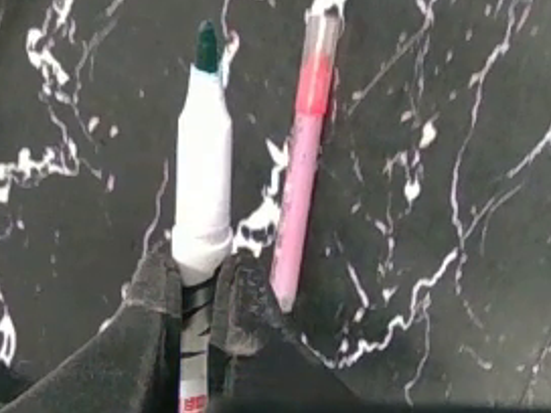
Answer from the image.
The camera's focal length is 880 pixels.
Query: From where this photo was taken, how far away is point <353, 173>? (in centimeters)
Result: 35.0 centimeters.
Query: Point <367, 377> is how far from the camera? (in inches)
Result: 14.0 inches.
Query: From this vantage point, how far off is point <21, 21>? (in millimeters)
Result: 411 millimeters.
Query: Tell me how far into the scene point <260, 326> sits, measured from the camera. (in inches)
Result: 4.2 inches.
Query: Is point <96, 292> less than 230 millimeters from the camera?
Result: No.
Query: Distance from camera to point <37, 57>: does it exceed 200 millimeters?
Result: Yes.
